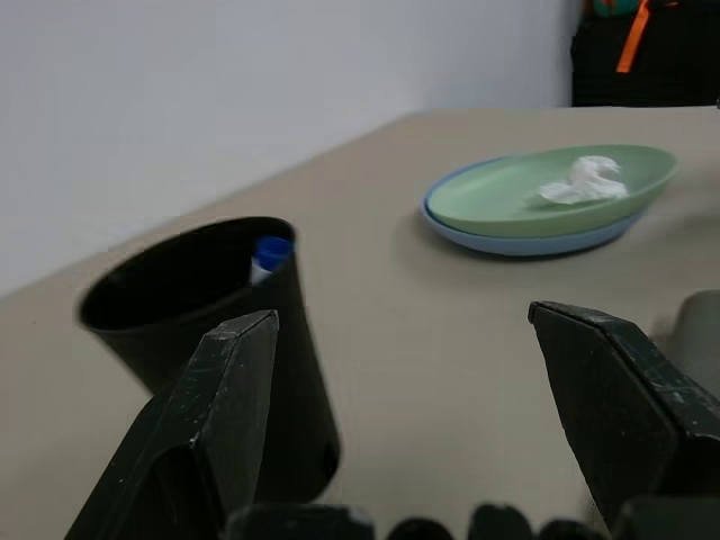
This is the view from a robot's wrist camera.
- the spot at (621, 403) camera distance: 6.9 centimetres
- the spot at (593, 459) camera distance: 7.8 centimetres
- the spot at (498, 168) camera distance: 45.7 centimetres
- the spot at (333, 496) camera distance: 20.1 centimetres
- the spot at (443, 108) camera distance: 87.1 centimetres
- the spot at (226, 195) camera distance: 68.1 centimetres
